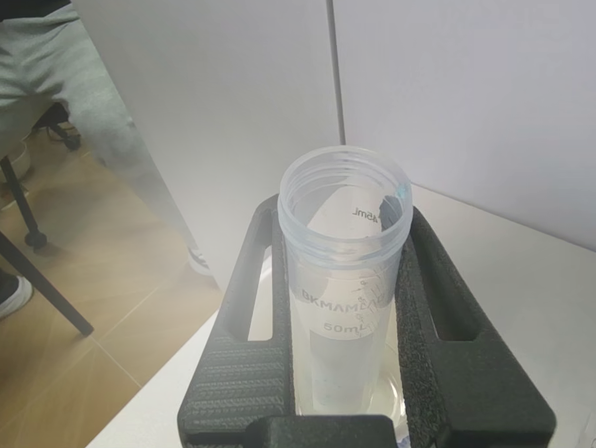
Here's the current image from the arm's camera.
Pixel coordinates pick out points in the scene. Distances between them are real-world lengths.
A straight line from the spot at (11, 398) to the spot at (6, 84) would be 807 millimetres long.
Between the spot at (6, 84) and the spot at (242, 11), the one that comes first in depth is the spot at (242, 11).
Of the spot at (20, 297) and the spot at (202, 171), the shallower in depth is the spot at (202, 171).
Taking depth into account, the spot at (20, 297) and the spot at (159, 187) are 628 millimetres apart.
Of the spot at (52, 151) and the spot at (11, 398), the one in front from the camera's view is the spot at (11, 398).
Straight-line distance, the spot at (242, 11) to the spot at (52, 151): 1892 millimetres.
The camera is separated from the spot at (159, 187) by 1091 millimetres.
